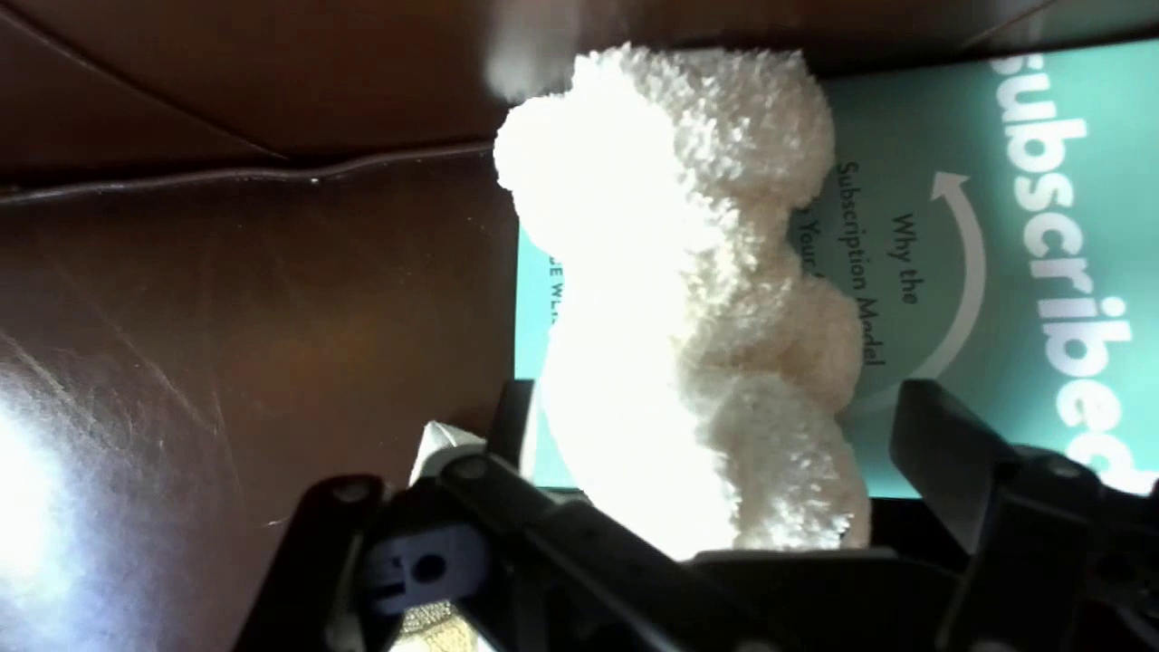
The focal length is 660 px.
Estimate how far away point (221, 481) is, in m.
0.285
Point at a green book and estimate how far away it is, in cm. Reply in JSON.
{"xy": [1005, 290], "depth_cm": 22.3}
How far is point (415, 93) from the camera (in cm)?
23.0
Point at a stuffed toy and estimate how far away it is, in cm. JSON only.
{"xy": [688, 307], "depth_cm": 18.0}
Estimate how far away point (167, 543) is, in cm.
28.5
